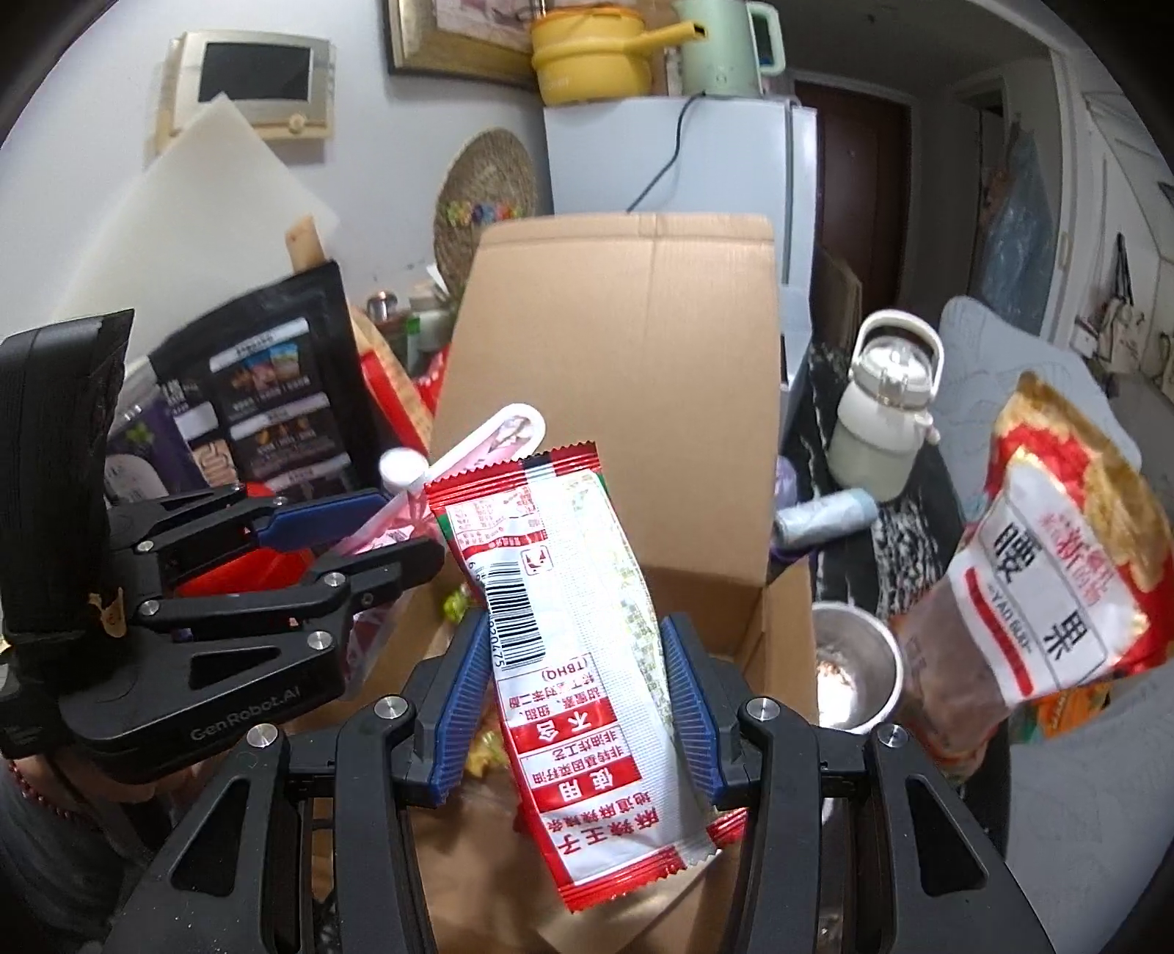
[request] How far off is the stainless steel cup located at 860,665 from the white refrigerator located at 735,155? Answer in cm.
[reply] approx 78.9 centimeters
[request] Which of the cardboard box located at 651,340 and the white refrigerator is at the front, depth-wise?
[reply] The cardboard box is closest.
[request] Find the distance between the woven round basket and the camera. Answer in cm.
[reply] 45.1 centimeters from the camera.
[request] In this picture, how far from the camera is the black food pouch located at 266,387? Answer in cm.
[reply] I'd say 25.3 centimeters.
